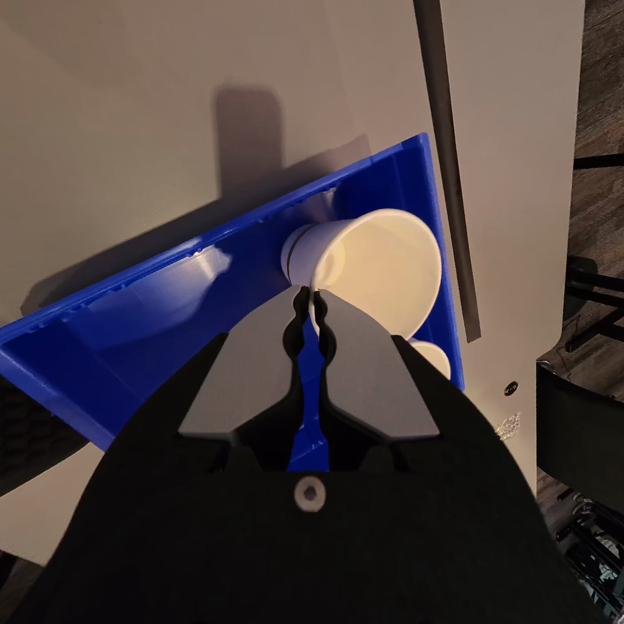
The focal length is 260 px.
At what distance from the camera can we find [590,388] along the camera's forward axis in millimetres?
2143

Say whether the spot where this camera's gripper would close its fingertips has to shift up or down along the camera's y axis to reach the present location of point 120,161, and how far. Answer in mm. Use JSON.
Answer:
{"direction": "up", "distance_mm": 96}

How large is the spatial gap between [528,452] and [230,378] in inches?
34.30

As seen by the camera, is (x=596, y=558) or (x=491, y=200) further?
(x=596, y=558)

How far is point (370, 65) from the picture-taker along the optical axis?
21.0 cm

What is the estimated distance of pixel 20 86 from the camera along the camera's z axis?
158 millimetres

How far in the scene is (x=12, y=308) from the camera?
0.20m

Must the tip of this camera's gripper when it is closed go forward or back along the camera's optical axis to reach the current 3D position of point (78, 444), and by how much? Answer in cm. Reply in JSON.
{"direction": "forward", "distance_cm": 9.3}

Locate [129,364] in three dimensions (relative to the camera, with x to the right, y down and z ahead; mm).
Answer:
(-165, 47, 237)

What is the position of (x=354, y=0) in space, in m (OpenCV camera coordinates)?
(0.031, -0.228, 0.192)

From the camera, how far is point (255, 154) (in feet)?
0.69

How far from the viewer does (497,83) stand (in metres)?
0.25

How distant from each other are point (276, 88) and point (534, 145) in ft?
0.93

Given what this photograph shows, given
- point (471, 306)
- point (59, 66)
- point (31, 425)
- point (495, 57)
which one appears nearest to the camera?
point (59, 66)

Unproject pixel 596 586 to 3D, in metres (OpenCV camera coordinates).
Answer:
(3.733, 3.609, 3.439)

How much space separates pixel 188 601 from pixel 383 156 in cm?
17.8

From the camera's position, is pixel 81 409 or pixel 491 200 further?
pixel 491 200

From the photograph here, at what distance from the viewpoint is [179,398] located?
70mm

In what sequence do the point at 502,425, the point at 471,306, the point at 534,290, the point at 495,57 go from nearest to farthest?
the point at 495,57
the point at 471,306
the point at 534,290
the point at 502,425

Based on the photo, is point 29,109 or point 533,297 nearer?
point 29,109

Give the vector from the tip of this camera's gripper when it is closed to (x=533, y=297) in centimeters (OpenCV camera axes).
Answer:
(32.4, -1.1, 24.1)

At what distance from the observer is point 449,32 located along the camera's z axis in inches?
8.61

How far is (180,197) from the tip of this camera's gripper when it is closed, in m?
0.14

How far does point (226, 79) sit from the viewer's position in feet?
0.61

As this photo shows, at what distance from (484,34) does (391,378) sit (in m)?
0.33

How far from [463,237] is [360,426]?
0.31 m

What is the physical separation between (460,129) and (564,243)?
24.4 cm
